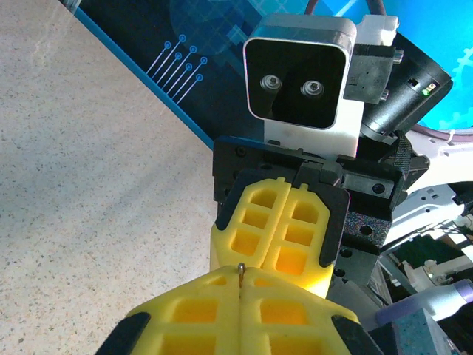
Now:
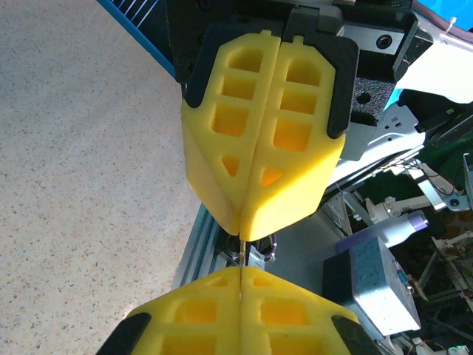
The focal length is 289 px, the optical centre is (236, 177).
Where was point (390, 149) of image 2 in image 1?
[428, 221]
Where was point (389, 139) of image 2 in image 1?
[427, 210]
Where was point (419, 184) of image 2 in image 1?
[462, 249]
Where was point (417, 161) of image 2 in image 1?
[458, 225]
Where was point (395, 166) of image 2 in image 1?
[433, 230]
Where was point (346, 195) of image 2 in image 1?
[382, 259]
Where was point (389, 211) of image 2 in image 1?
[431, 276]
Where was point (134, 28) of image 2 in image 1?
[174, 104]
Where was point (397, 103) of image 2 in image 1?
hidden
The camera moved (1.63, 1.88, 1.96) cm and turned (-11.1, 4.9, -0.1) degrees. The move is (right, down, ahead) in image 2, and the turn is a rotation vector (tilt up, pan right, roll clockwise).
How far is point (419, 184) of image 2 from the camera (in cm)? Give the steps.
Same point in image 1: (462, 249)
Lens distortion: small
With the camera's turn undone = (462, 249) rotated by (11.1, -4.9, 0.1) degrees = (419, 189)
Shift in y = 189 − 184 = 5 px, too small to triangulate
Depth by eye ≈ 76.6 cm
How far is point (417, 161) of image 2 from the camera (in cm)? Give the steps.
Same point in image 1: (458, 225)
Lens distortion: small
With the camera's turn undone = (458, 225) rotated by (11.1, -4.9, 0.1) degrees = (419, 168)
Shift in y = 168 − 161 = 7 px, too small to triangulate
Depth by eye ≈ 73.9 cm
